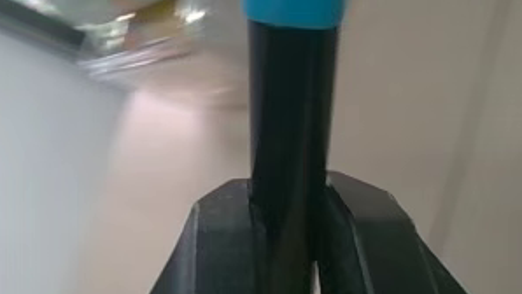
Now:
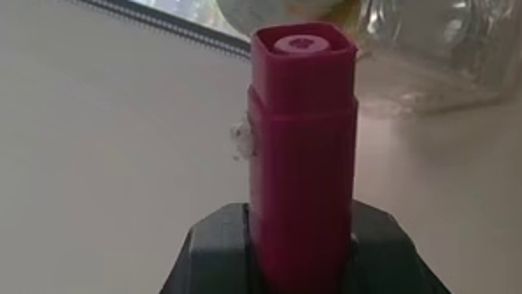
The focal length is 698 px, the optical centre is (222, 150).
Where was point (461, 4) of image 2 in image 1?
hidden
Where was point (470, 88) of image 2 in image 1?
hidden
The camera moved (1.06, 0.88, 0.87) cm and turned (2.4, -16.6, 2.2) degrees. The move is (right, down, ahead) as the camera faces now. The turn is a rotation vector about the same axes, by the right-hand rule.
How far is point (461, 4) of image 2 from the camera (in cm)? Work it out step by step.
Match in image 1: hidden, so can't triangulate
Depth ≈ 30.1 cm
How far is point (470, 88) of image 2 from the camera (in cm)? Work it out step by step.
Match in image 1: hidden, so can't triangulate
Depth ≈ 31.8 cm
